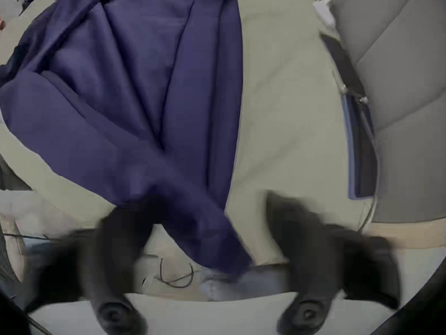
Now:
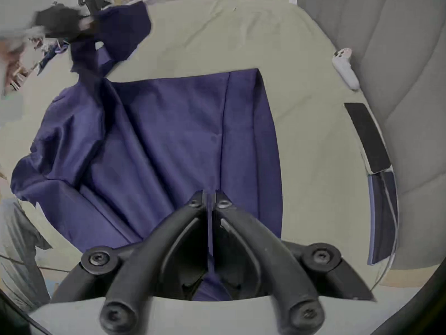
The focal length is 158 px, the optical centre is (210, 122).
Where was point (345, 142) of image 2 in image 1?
[315, 55]
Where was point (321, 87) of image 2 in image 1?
[295, 13]
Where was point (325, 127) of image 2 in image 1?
[294, 37]
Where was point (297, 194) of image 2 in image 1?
[260, 75]
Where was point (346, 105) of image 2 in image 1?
[321, 35]
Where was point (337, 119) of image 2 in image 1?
[308, 37]
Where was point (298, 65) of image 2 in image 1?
out of view
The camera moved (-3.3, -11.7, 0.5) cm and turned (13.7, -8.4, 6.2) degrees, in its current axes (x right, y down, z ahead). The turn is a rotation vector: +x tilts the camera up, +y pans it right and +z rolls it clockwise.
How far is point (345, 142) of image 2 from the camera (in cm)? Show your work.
In image 1: (315, 55)
Lens distortion: too large to triangulate
Depth by eye ≈ 20.3 cm
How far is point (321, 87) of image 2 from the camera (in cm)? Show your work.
In image 1: (295, 13)
Lens distortion: too large to triangulate
Depth by eye ≈ 27.0 cm
